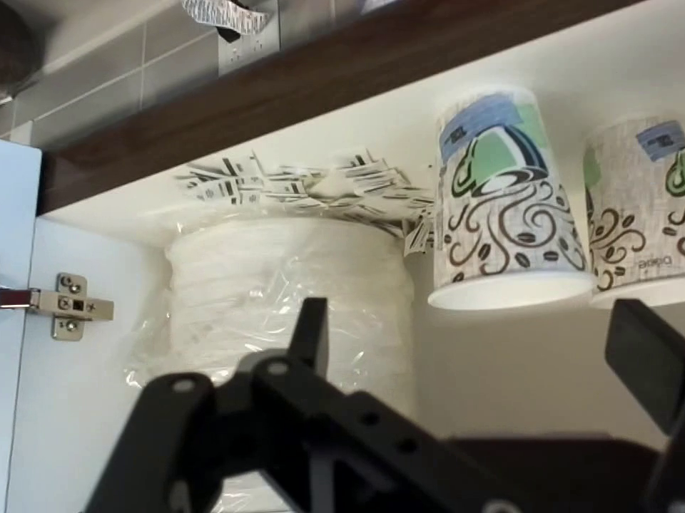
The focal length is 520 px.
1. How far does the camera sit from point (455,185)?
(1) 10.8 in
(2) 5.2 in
1
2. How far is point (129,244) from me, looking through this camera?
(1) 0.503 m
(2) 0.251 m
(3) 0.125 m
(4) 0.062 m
1
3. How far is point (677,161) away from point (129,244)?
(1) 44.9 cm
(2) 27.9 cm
1
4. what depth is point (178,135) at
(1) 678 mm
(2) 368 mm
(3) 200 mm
2
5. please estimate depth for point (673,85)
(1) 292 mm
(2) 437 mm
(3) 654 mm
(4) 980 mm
1
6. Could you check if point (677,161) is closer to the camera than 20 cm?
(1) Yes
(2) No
2
